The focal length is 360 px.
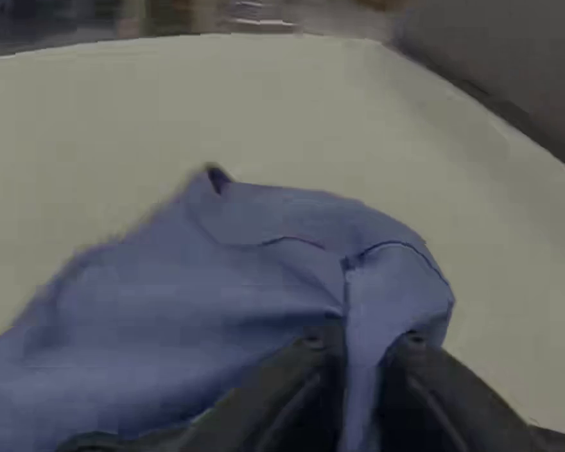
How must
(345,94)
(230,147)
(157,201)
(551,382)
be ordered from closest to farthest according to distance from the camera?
(551,382)
(157,201)
(230,147)
(345,94)

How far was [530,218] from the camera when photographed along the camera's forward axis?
1.694 feet

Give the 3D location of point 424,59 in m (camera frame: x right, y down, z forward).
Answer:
(0.407, -0.490, 0.938)

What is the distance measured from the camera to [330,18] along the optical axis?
352.0 cm

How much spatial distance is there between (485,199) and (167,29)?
2.91 meters

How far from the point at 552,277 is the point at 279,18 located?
11.656 feet

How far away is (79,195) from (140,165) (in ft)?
0.35

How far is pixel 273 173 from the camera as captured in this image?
1.787 feet

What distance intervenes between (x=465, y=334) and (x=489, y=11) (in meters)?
0.79

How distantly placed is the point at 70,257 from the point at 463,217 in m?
0.54

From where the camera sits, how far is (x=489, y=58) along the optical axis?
0.74 meters

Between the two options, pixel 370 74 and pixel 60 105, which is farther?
pixel 370 74

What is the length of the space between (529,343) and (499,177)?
0.36 metres

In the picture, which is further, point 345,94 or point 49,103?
point 345,94

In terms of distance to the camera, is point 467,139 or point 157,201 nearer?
point 157,201

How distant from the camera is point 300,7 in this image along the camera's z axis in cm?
385.0

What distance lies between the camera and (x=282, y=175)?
541 mm

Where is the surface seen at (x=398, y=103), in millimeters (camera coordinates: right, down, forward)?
(263, -281, 775)

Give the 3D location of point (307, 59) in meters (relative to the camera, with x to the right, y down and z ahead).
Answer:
(0.056, -0.456, 0.935)

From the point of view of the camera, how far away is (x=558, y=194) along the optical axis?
575 millimetres

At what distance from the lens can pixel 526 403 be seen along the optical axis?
0.30m

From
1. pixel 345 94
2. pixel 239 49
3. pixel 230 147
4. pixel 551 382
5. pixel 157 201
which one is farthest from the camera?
pixel 239 49

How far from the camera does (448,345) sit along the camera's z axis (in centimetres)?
35.4
